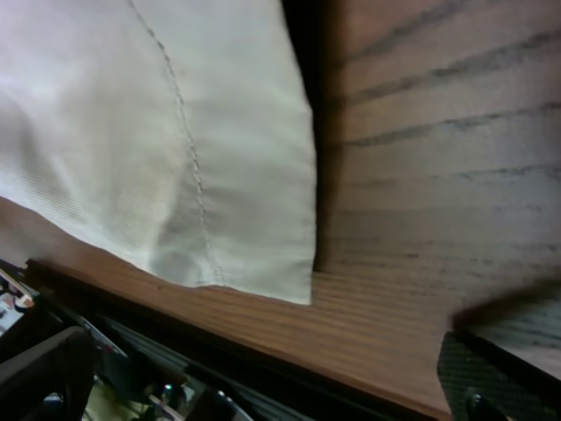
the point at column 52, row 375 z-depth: 75 millimetres.
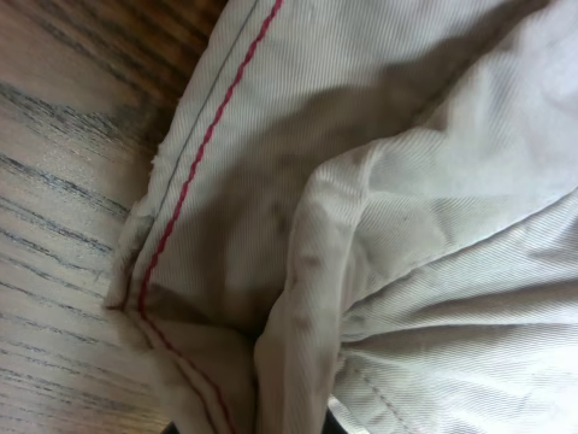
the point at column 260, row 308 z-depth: 96 millimetres.
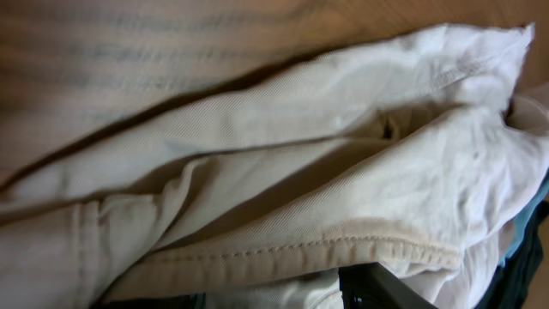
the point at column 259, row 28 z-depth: 94 millimetres.
